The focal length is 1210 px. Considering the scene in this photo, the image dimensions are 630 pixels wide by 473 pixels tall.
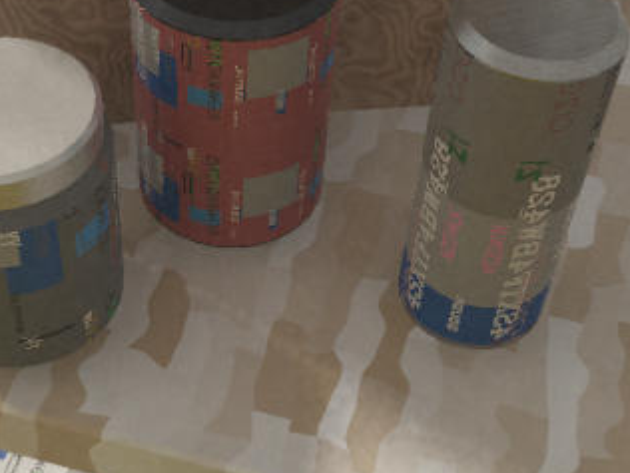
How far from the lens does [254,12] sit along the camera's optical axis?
393mm

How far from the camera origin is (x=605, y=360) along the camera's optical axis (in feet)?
1.469

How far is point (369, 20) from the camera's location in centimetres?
49.4

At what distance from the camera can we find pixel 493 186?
0.381 m

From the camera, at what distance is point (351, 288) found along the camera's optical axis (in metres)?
0.462

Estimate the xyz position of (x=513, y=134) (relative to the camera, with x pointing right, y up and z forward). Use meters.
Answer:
(0.058, 0.030, 0.365)

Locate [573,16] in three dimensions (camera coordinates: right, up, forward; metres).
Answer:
(0.075, 0.064, 0.362)

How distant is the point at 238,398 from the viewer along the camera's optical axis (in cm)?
42.4

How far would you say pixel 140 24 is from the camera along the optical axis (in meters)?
0.407

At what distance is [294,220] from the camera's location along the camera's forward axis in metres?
0.469

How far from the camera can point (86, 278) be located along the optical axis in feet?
1.327

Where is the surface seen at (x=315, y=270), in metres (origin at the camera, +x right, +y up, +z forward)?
(0.000, -0.013, 0.466)
